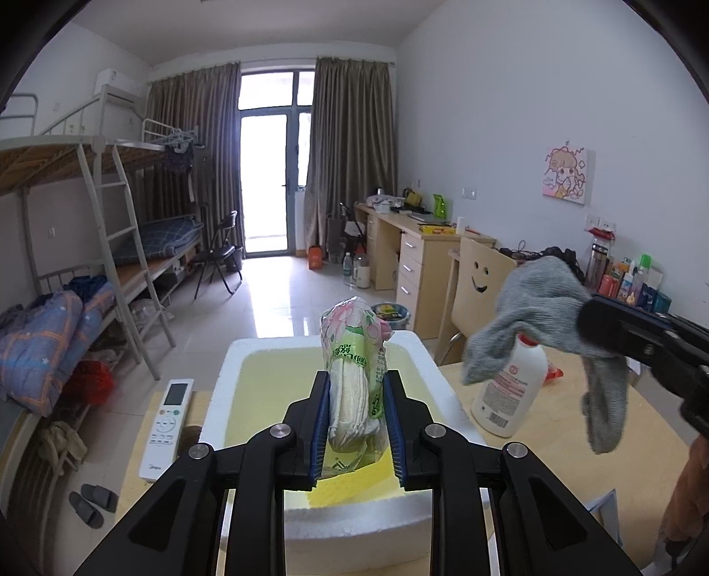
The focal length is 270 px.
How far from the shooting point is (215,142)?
254.2 centimetres

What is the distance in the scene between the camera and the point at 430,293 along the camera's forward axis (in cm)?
169.5

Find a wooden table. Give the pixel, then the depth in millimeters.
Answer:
[554, 448], 281 millimeters

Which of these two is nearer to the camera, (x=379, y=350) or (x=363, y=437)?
(x=363, y=437)

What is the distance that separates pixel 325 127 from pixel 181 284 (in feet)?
8.304

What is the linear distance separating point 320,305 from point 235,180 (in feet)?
6.769

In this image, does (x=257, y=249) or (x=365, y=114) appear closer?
(x=365, y=114)

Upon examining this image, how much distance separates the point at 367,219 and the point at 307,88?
2.085 metres

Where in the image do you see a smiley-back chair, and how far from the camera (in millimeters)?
(481, 284), 982 millimeters

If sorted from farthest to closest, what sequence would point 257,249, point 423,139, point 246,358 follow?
1. point 257,249
2. point 423,139
3. point 246,358

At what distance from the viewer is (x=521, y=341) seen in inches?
10.64

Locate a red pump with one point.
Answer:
[527,340]

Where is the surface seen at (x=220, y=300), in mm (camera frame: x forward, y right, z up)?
(2325, -1272, 78)

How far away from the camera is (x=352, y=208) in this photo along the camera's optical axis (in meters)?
3.285

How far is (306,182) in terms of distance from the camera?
312.4 centimetres

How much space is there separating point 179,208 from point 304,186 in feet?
5.540

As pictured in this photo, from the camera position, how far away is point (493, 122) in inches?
54.28

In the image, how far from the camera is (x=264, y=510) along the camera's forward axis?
4.6 cm

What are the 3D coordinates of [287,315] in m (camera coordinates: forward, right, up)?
(2.139, -0.555, -0.057)

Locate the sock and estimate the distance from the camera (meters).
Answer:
(541,310), 0.096 meters

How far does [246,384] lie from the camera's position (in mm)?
199

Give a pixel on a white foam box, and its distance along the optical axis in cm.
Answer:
(248,355), 21.7 cm

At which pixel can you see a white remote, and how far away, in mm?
(166, 426), 279 mm
